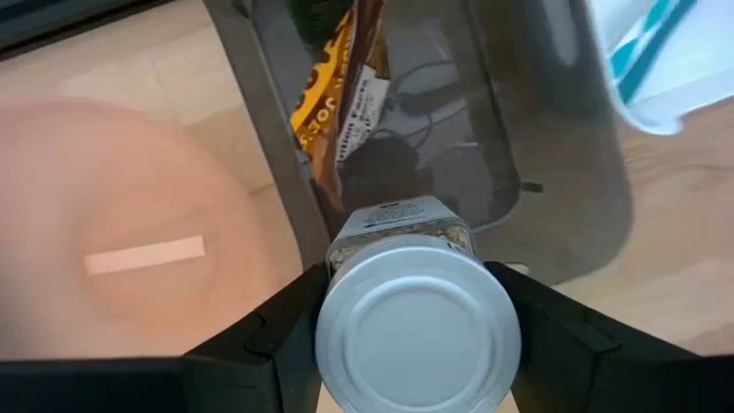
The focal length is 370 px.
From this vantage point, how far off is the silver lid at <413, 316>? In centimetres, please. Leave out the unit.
7.4
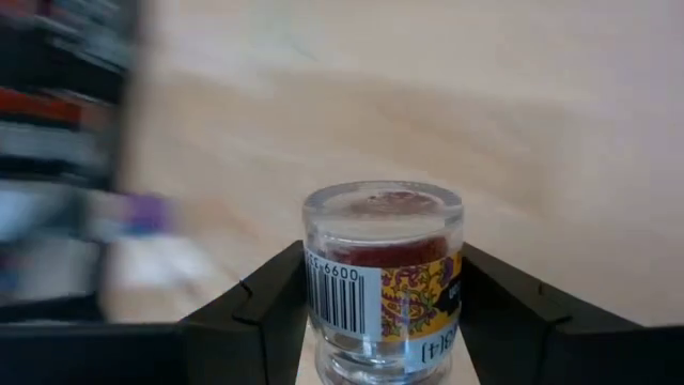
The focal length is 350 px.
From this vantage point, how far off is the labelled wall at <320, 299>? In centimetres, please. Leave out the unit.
8.2
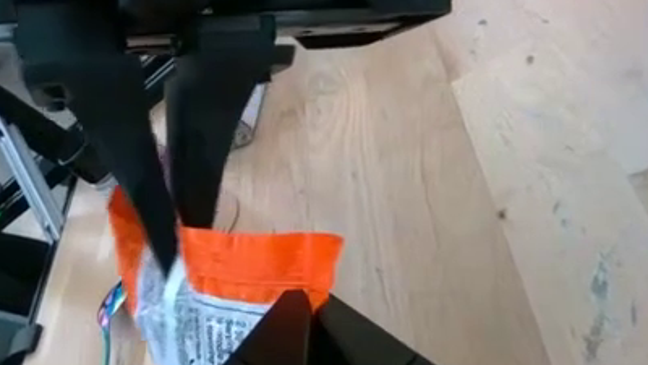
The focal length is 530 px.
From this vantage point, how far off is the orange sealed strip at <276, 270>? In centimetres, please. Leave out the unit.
11.1
